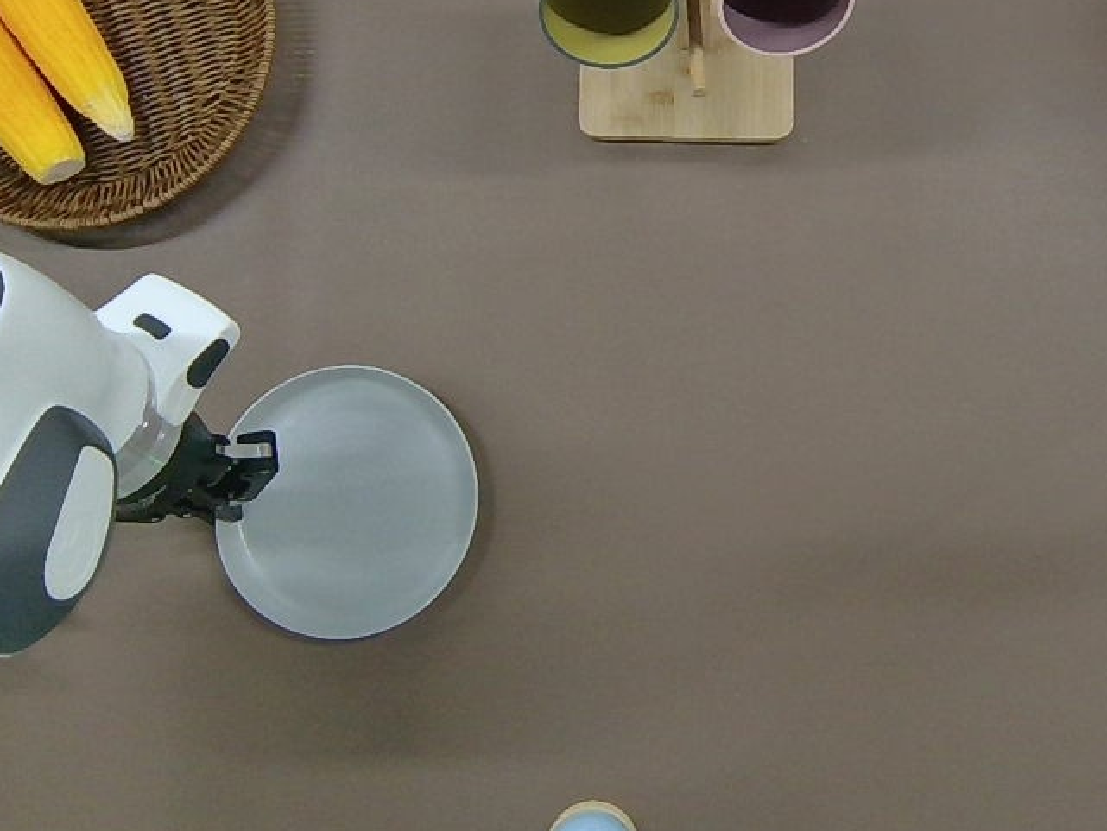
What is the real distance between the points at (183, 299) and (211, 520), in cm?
21.3
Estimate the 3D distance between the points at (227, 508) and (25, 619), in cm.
29.1
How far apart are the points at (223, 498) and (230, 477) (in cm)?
2.1
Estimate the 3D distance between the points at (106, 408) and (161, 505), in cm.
12.5
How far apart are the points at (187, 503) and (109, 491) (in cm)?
22.4
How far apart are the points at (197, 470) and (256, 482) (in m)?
0.07
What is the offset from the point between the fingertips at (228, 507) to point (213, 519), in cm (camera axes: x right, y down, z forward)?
-0.3, 0.4, -1.9
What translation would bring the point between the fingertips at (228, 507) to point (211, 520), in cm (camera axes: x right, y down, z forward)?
-0.4, 0.5, -1.9
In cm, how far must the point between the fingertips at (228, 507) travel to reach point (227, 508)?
3.1
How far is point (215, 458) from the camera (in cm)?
73.1
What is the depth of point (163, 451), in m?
0.66
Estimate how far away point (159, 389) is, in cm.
64.5
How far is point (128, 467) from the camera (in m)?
0.64
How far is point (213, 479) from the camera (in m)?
0.75
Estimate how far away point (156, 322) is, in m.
0.67
